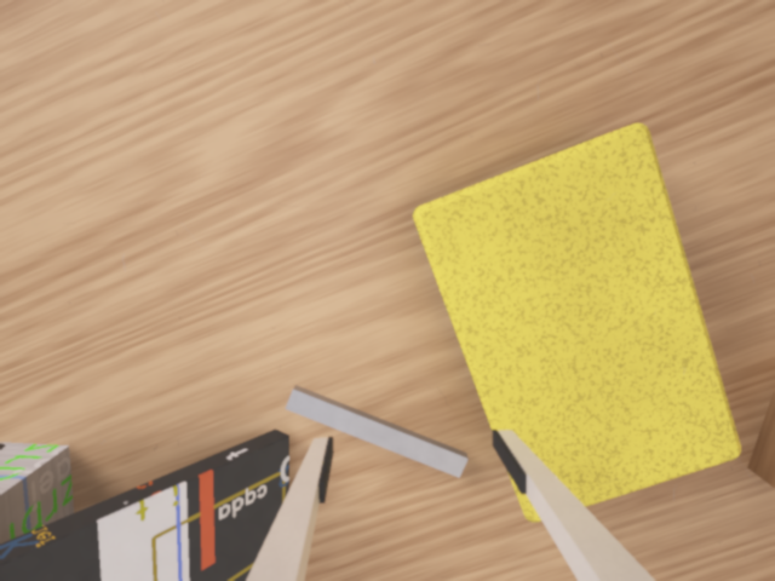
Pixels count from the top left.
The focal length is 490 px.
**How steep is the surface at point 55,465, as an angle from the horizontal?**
90 deg

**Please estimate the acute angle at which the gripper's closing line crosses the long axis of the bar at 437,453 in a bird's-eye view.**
24 deg

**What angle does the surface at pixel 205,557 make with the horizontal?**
54 deg

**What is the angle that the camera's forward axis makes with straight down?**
10 deg

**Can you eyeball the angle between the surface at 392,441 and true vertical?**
90 deg

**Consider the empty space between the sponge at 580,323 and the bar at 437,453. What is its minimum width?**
0.5 in

